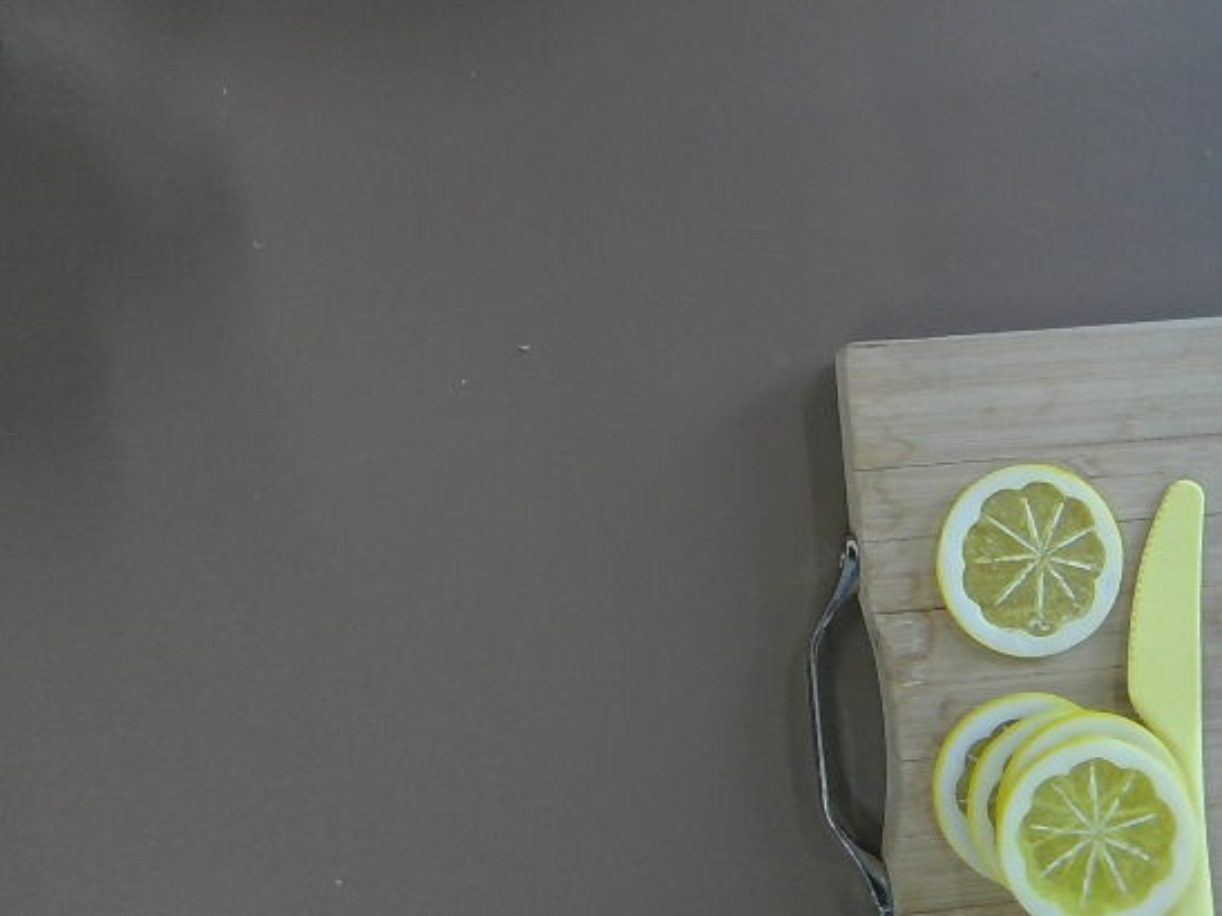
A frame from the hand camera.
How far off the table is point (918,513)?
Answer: about 0.018m
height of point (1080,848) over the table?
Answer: about 0.033m
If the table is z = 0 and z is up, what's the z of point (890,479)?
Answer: about 0.018m
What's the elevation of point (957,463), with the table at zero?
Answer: about 0.018m
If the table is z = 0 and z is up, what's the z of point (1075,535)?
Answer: about 0.022m
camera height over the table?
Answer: about 0.334m
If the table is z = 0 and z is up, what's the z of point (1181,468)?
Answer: about 0.017m
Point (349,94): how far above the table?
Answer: about 0.000m
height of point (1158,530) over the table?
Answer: about 0.020m
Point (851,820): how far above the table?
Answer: about 0.000m
